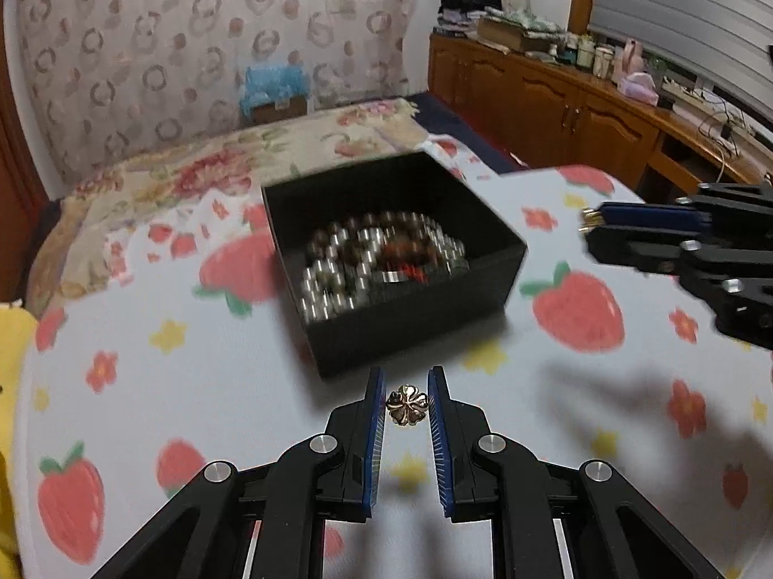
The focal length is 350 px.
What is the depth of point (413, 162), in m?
0.26
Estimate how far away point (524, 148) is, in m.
1.52
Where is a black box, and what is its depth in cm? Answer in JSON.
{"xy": [391, 252], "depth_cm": 21.2}
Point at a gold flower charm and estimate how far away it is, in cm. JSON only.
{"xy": [407, 403], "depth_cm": 12.6}
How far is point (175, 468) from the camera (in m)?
0.14
